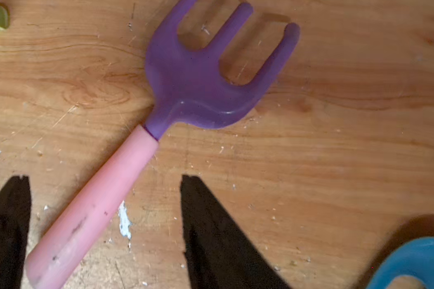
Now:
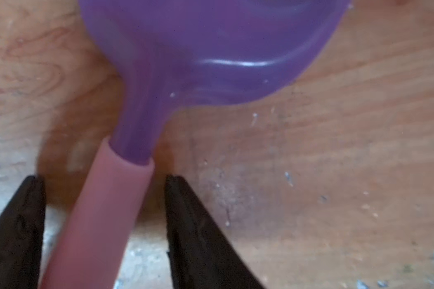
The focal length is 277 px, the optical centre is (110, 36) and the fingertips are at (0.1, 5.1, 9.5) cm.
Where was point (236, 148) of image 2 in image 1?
[209, 163]
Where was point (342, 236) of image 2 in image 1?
[258, 231]
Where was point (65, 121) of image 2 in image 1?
[124, 121]
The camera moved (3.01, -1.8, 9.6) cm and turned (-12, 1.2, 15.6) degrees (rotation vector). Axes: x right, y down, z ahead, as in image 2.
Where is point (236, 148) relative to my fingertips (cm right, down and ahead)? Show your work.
Same point in image 1: (209, 163)
Lens distortion: small, but non-square pixels can throw off triangulation
Depth ≈ 9.7 cm
Right of the camera ≈ 4.4 cm
Down from the camera ≈ 3.7 cm
Offset = (right, down, depth) − fingertips = (4.4, 3.7, 9.7) − (0.1, 5.1, 9.5) = (4.3, -1.4, 0.2) cm
Between the fingers? maybe
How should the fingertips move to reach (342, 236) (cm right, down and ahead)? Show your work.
Same point in image 1: (258, 231)
Lens distortion: small
Corrected for the turn = (258, 231) rotated by (12, -1.2, -15.6) degrees = (271, 114)
Disparity in y = 114 − 236 = -122 px
Pixels from centre = 114 − 36 = 78 px
Depth = (focal length × move down − pixels from centre × move ahead) ÷ disparity = (277 × (-1.8) − 78 × 9.6) ÷ (-122) = (-498.6 − 748.8) ÷ (-122) = -1247.4 ÷ (-122) = 10.2 cm
Right of the camera ≈ 8.5 cm
Down from the camera ≈ 6.9 cm
Offset = (right, down, depth) − fingertips = (8.5, 6.9, 10.2) − (0.1, 5.1, 9.5) = (8.4, 1.8, 0.7) cm
Between the fingers? no
